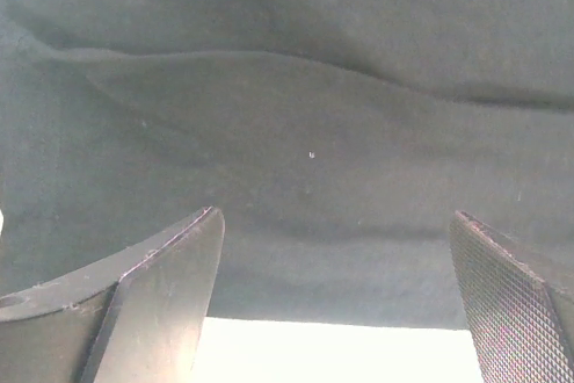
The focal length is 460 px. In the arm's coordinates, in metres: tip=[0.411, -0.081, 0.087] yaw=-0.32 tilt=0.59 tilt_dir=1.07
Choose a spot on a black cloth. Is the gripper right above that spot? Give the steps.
Black cloth: pixel (341, 63)
Going straight down, the gripper lands at: (317, 159)
Error right in the picture ≈ 0.011 m
Error up in the picture ≈ 0.045 m
Picture right, in the arm's axes = (cos(yaw), sin(yaw)) = (cos(-0.32), sin(-0.32)) = (0.949, -0.315)
Picture up, in the arm's axes = (-sin(yaw), cos(yaw)) = (0.315, 0.949)
Move = error right × picture right + error up × picture up = 0.011 × (0.949, -0.315) + 0.045 × (0.315, 0.949) = (0.025, 0.039) m
Goal = tip + move = (0.411, -0.081) + (0.025, 0.039) = (0.436, -0.042) m
Length of the move = √(0.025² + 0.039²) = 0.046 m
Lined up (within 0.02 m)? 0.046 ≥ 0.02, so no
